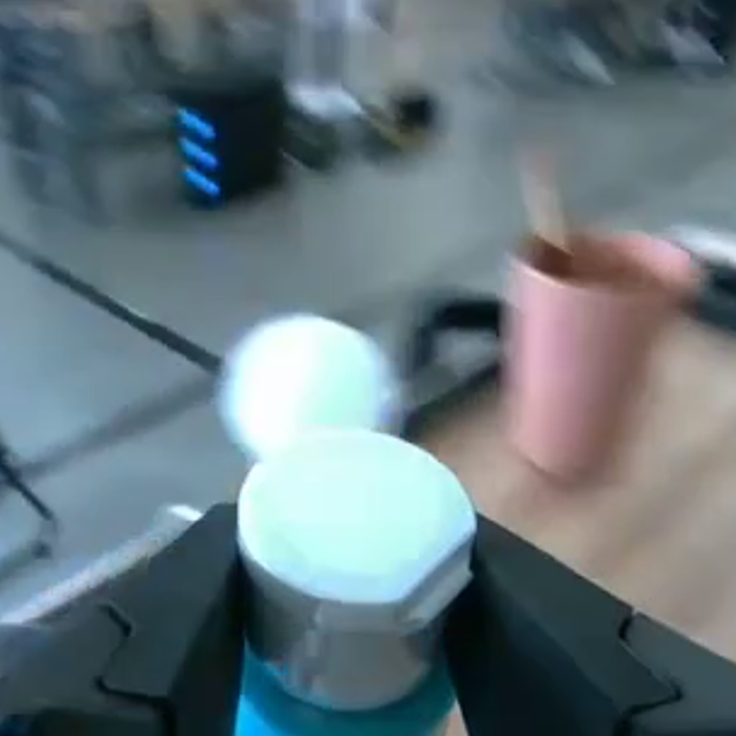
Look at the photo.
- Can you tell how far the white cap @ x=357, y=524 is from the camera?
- about 0.089 m
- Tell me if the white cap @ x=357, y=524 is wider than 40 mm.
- no
